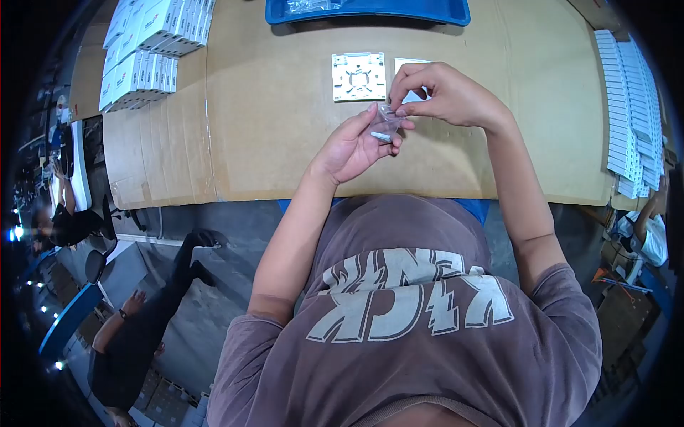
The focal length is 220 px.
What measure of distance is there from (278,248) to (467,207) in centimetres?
37.0

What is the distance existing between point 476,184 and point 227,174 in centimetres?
50.1

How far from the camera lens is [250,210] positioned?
1.293m

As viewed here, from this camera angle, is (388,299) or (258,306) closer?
(388,299)

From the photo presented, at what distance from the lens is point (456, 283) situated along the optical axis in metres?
0.228

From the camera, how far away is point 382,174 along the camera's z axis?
1.236ft

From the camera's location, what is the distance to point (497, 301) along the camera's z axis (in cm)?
19.8

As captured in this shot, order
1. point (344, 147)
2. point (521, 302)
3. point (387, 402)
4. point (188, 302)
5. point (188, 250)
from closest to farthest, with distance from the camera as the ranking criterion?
point (387, 402), point (521, 302), point (344, 147), point (188, 250), point (188, 302)

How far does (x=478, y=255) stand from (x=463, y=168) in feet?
0.537

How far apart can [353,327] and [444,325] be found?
9.7 centimetres

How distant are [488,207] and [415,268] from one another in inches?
13.25

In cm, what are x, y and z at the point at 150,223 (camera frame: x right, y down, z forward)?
(-170.4, 3.5, 132.4)

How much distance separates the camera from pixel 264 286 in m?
0.353

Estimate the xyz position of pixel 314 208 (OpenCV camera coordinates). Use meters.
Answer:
(-0.054, -0.017, 0.354)

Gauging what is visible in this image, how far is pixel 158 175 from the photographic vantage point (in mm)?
402

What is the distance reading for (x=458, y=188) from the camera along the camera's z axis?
38.0 cm

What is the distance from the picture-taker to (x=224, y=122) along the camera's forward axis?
0.356m

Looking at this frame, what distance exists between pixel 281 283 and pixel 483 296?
31.1cm

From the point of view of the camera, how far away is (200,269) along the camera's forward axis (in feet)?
4.252

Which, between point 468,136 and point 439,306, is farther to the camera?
point 468,136

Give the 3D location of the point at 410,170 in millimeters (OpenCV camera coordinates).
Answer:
(111, -86, 374)

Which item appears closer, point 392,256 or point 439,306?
point 439,306

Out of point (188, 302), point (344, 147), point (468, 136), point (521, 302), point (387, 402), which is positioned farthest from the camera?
point (188, 302)
